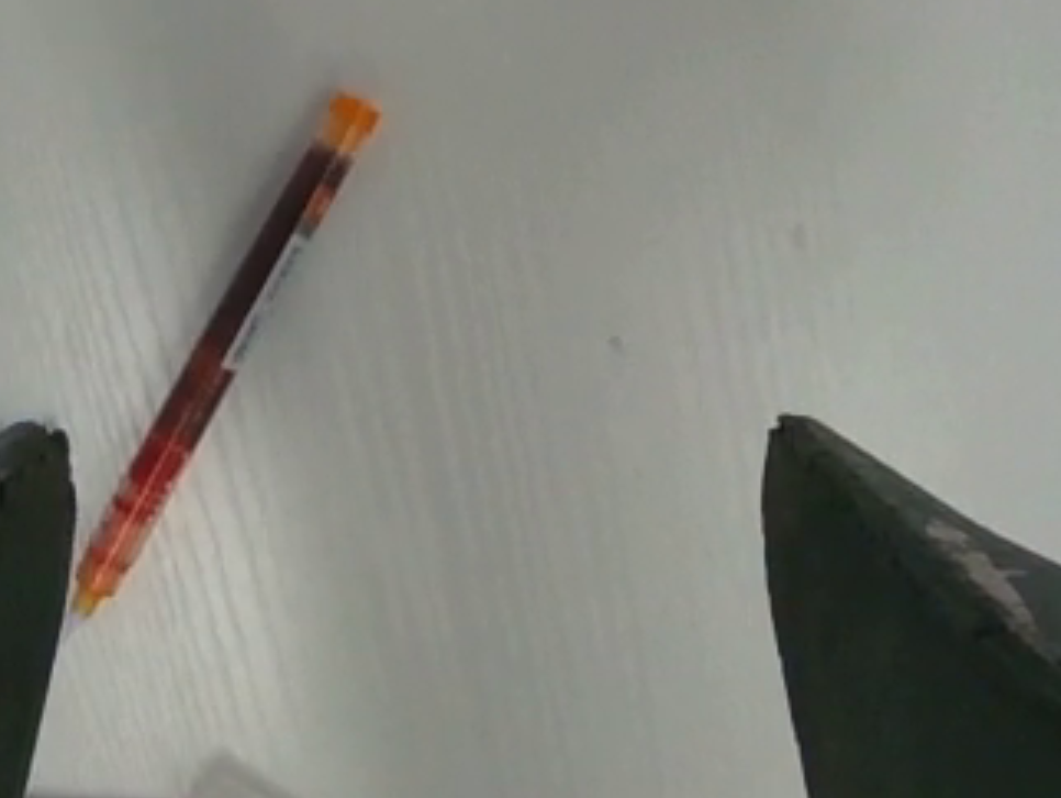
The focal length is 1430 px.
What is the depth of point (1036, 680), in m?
0.081
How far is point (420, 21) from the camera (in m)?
0.279
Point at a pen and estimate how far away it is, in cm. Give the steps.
Location: (169, 440)
Opposite edges: (76, 613), (359, 100)
Apparent span = √((359 - 76)² + (613 - 100)²) = 586 px
Actual span ≈ 11.6 cm
Depth = focal length · actual span / apparent span = 1430 · 11.6 / 586 = 28.3 cm
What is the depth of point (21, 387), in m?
0.282
